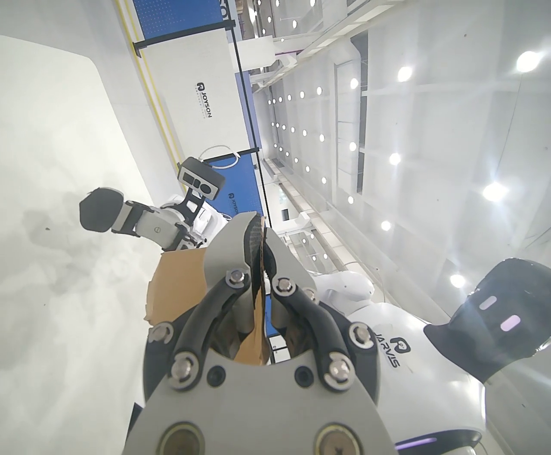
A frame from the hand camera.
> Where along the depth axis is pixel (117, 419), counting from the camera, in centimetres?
In camera coordinates, pixel (117, 419) has a depth of 31.5 cm.
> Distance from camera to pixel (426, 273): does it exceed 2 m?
yes
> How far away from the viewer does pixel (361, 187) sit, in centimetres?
In camera coordinates, pixel (361, 187) has a depth of 511.3 cm.
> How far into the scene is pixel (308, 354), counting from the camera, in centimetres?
The camera is separated from pixel (308, 354) by 6.4 cm.
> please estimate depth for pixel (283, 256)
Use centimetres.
The distance between the lens and pixel (283, 256) is 10.5 cm.
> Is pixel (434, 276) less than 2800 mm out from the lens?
no
